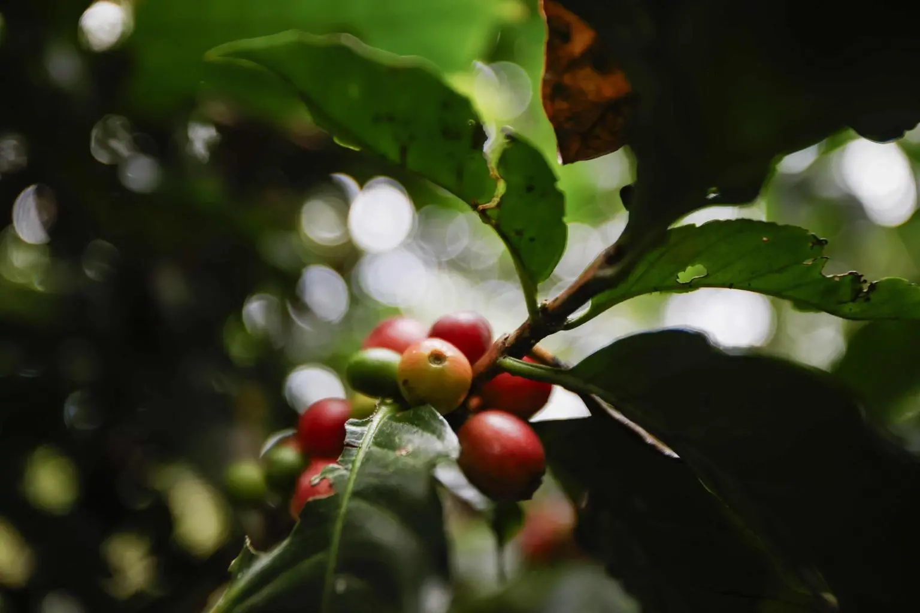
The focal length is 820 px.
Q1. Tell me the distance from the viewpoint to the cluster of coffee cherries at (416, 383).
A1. Close to 0.133 metres.

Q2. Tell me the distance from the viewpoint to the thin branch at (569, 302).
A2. Close to 0.126 metres.

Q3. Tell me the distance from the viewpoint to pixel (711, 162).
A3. Close to 0.104 metres.

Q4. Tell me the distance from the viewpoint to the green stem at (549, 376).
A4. Close to 0.134 metres.

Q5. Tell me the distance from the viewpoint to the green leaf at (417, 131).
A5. Close to 0.130 metres.

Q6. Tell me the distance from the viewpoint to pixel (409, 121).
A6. Close to 0.129 metres.

